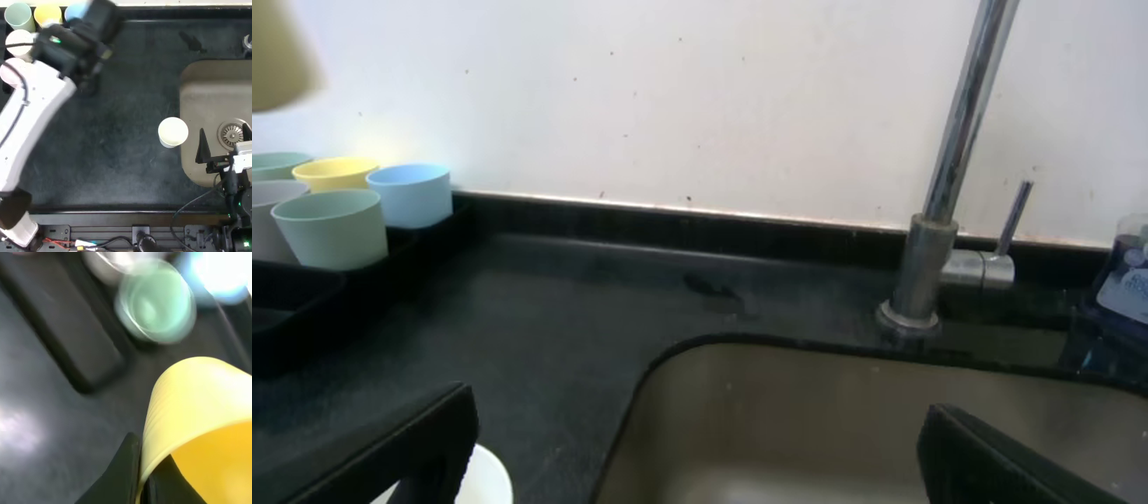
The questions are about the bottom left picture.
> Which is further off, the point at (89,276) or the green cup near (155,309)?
the point at (89,276)
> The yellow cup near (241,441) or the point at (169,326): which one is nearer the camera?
the yellow cup near (241,441)
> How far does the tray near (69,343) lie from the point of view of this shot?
approximately 29.7 cm
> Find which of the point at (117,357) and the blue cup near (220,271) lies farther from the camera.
the point at (117,357)
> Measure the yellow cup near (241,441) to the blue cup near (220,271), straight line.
approximately 21.9 cm
